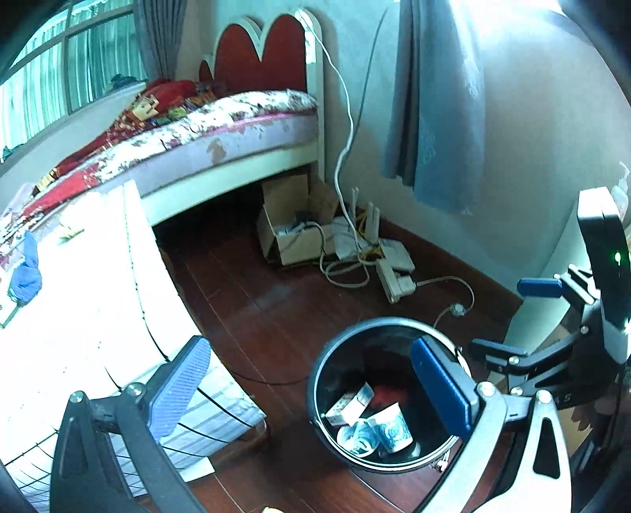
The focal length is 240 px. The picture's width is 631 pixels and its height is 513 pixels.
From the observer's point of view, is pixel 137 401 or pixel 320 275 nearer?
pixel 137 401

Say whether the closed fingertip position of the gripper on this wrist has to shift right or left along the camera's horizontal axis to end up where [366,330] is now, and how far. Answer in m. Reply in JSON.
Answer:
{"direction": "right", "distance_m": 0.091}

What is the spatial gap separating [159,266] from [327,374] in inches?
11.66

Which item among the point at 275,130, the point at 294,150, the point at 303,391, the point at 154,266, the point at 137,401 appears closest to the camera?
the point at 137,401

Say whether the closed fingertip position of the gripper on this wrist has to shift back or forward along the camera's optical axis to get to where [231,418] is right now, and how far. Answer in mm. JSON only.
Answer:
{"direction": "forward", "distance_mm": 107}

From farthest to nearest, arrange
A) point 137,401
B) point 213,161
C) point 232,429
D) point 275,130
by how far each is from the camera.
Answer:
1. point 275,130
2. point 213,161
3. point 232,429
4. point 137,401

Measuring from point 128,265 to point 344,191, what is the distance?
0.912m

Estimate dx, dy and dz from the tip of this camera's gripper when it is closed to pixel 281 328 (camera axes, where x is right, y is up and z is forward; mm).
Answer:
(-73, -127, 519)

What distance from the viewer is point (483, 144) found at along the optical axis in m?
0.369

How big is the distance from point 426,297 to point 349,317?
0.259 meters

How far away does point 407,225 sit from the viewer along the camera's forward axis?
0.824 metres

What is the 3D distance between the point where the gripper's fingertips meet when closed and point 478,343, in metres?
0.123

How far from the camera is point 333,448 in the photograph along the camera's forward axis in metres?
0.226

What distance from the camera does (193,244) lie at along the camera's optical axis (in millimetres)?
975

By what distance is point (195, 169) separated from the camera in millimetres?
613

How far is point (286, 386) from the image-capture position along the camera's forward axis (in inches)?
20.64

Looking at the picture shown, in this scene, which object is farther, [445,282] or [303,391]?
[445,282]

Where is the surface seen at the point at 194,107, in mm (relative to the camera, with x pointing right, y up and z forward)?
(-628, 899, 1008)

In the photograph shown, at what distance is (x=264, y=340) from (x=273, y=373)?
0.100m

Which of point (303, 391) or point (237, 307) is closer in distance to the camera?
point (303, 391)

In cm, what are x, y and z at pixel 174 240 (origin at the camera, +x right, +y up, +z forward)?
(-62.9, 13.8, 100.8)

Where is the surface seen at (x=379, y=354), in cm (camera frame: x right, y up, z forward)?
(13.3, -15.6, 41.5)

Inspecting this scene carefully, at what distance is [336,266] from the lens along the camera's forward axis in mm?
813

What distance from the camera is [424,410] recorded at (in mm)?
369

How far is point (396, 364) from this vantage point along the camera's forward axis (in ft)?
1.380

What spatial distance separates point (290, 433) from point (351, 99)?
1.022m

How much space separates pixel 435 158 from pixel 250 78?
42.38 inches
